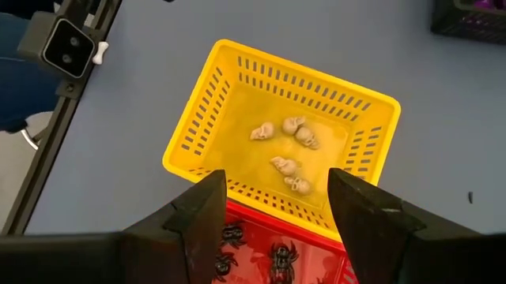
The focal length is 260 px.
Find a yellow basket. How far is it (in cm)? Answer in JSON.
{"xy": [255, 89], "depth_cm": 25.2}
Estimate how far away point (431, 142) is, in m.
0.244
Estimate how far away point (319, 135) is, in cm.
24.6
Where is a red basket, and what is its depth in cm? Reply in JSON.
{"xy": [322, 267], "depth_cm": 22.7}
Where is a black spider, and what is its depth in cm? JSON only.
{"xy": [283, 255], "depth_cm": 22.8}
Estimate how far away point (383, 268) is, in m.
0.069
